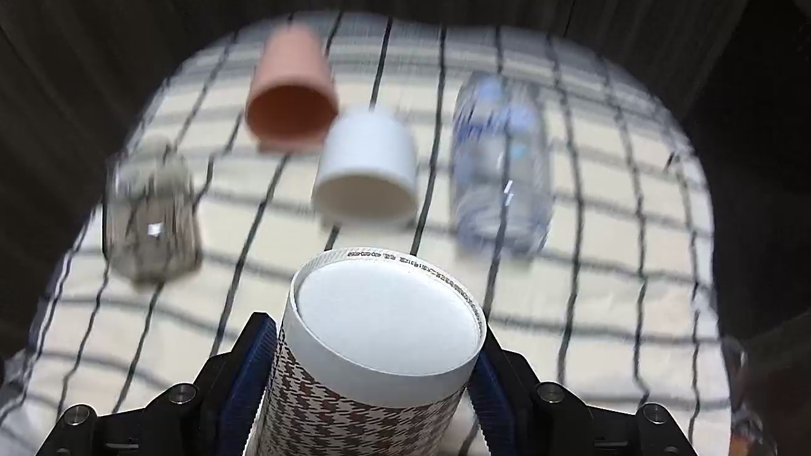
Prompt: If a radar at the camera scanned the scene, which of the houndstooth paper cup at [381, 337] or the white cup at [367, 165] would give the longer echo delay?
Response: The white cup

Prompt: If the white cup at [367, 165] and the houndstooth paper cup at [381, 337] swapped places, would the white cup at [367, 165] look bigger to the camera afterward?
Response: Yes

